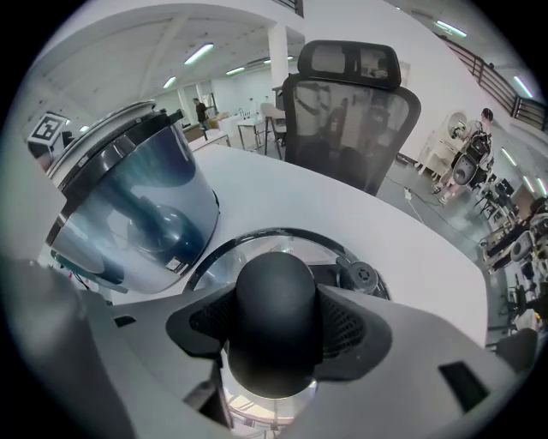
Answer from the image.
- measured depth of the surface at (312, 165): 54.3 cm.
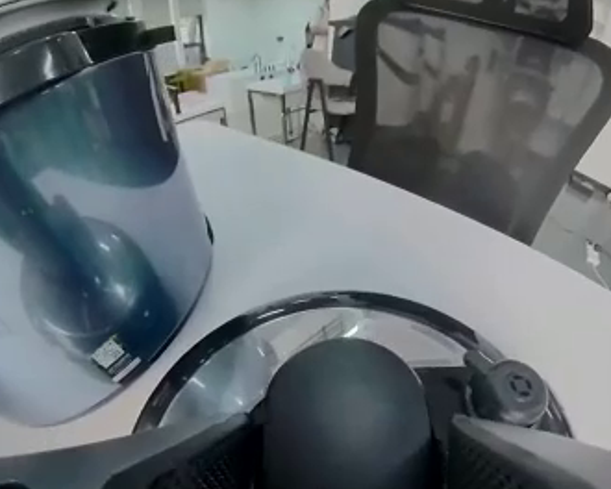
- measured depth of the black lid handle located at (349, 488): 6.0 cm.
